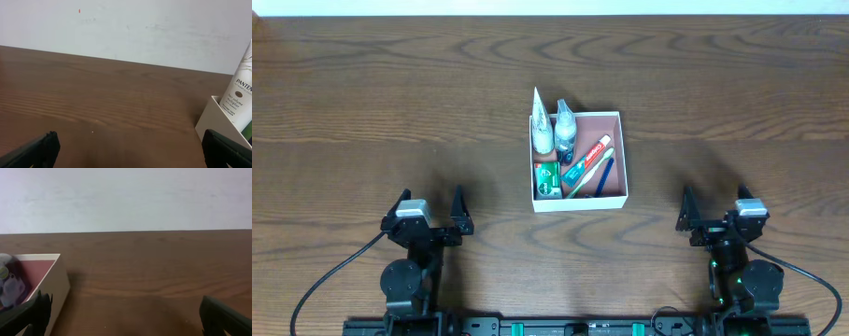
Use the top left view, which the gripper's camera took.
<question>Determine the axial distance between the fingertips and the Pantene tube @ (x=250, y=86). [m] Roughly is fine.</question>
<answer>Still 0.13 m.</answer>
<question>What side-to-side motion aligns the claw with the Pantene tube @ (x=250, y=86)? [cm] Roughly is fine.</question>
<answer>Estimate: 18 cm right.</answer>
